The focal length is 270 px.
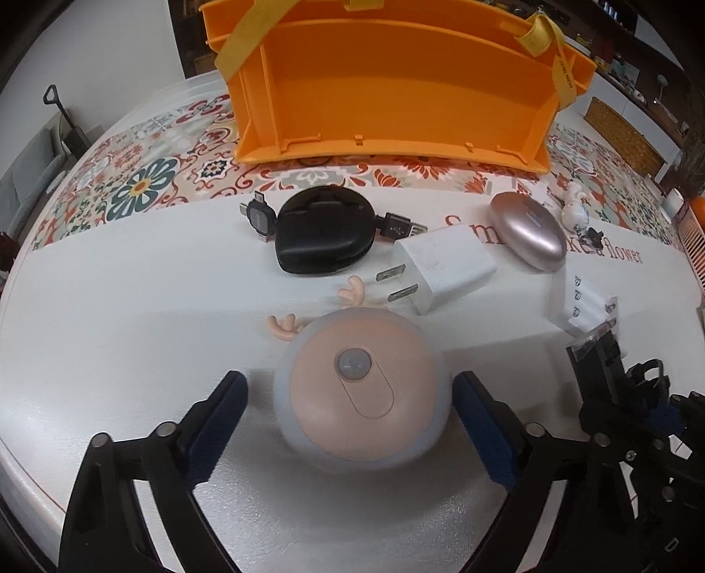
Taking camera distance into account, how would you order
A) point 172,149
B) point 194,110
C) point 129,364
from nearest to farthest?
point 129,364
point 172,149
point 194,110

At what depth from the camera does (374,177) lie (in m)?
0.188

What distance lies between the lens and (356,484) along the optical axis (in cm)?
9.9

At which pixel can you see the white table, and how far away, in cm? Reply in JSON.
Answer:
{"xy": [132, 331], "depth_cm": 12.9}

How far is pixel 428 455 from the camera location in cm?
10.5

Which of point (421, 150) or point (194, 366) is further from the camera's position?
point (421, 150)

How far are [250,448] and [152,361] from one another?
76 millimetres

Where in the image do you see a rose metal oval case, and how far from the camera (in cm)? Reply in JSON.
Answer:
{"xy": [527, 234], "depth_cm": 13.6}

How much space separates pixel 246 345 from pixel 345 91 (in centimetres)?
17.6

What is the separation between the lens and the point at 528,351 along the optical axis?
127 mm

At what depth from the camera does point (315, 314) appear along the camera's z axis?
0.449 ft

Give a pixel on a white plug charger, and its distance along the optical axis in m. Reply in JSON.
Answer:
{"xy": [441, 265], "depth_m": 0.125}

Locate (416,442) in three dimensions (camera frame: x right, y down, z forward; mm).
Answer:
(24, 51, 85)

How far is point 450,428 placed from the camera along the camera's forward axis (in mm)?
110

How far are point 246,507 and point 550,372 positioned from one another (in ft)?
0.572

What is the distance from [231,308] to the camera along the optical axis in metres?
0.137

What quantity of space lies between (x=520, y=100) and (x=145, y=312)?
1.036ft

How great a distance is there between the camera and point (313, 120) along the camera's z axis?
0.550 ft

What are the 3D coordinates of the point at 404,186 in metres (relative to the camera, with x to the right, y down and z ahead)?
(0.041, -0.083, 0.185)

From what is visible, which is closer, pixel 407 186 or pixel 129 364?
pixel 129 364

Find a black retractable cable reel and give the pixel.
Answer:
[322,234]

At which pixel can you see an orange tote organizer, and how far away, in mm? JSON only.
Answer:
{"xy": [397, 88], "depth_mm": 147}
